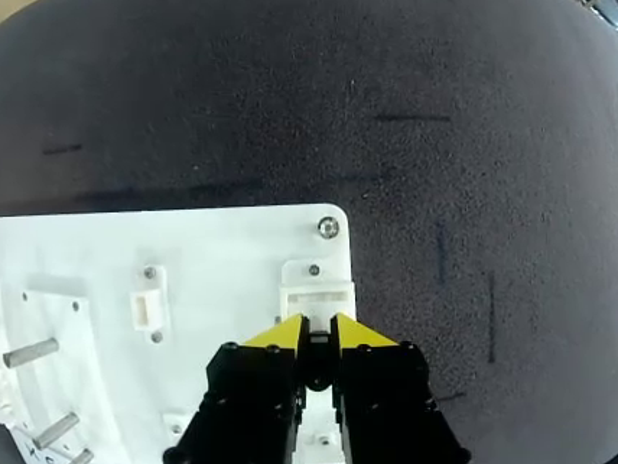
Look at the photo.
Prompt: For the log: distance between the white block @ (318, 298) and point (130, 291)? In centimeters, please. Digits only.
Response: 9.4

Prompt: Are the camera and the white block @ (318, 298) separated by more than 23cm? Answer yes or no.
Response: No

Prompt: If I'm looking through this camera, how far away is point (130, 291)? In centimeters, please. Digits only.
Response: 13.2

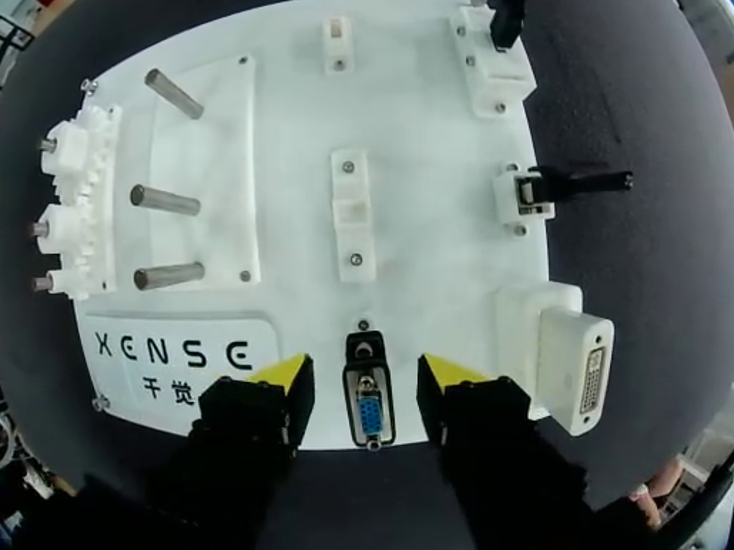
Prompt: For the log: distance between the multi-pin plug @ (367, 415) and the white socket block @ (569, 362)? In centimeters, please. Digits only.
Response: 7.2

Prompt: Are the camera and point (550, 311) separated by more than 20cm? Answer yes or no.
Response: No

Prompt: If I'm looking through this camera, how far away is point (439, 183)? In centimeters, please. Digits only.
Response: 12.9

